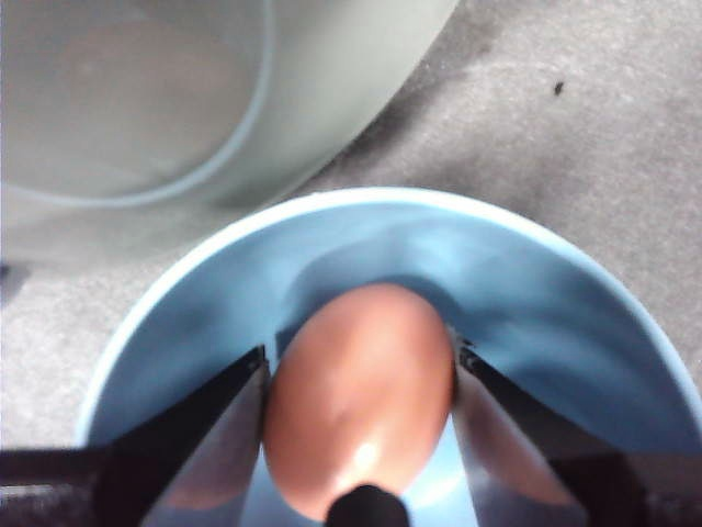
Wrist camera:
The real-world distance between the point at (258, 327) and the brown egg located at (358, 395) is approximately 0.036 meters.
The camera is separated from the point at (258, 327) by 0.127 meters.
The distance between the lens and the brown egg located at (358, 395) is 0.105 meters.
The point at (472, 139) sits 0.145 meters from the camera.
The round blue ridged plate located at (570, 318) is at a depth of 0.106 meters.
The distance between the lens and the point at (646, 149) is 0.143 meters.
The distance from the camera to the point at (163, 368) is 0.108 meters.
